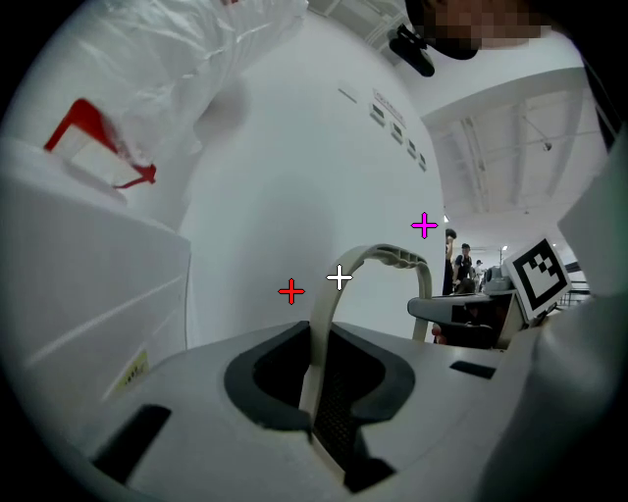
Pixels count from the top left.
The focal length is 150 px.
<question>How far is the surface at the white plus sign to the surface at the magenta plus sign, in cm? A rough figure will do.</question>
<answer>71 centimeters</answer>
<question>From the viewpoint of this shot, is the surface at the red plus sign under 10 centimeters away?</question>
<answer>No</answer>
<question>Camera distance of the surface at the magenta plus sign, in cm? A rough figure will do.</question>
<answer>59 centimeters</answer>
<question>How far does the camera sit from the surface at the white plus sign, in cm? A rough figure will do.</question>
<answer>10 centimeters</answer>
